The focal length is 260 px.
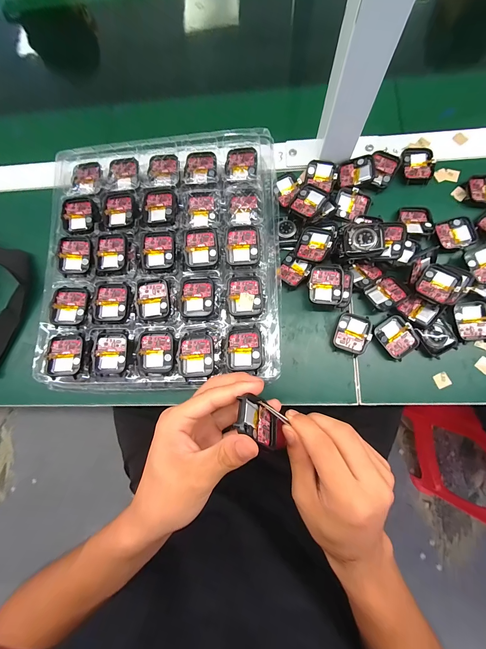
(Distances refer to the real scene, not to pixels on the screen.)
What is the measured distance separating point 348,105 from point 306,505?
37.8cm

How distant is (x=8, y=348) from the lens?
1.104 ft

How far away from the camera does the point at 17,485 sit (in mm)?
984

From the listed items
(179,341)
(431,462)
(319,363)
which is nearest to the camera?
(179,341)

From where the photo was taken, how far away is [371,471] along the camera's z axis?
0.648 ft

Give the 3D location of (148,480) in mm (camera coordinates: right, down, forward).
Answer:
(-75, 124, 207)

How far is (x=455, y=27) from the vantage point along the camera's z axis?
0.761 m

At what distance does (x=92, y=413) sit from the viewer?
3.355 ft

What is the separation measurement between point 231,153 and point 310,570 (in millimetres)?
474

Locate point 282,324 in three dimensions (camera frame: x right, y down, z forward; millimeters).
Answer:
(48, 0, 315)

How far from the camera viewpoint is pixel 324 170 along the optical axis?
13.10 inches

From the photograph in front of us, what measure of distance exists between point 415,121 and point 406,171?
8.4 cm

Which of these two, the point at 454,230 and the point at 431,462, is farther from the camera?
the point at 431,462

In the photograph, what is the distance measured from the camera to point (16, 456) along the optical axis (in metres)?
0.996

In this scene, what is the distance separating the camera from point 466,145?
0.330 m

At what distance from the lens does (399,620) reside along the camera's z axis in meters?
0.223

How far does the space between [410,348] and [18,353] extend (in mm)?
490

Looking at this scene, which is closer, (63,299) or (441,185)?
(63,299)

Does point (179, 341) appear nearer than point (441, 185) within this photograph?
Yes

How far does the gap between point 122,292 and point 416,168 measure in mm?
389

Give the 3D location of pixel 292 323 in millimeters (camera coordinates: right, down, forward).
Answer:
(60, -1, 315)

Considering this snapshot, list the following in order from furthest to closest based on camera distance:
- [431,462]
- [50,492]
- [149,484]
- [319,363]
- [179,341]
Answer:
1. [50,492]
2. [431,462]
3. [319,363]
4. [179,341]
5. [149,484]

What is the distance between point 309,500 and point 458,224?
345mm
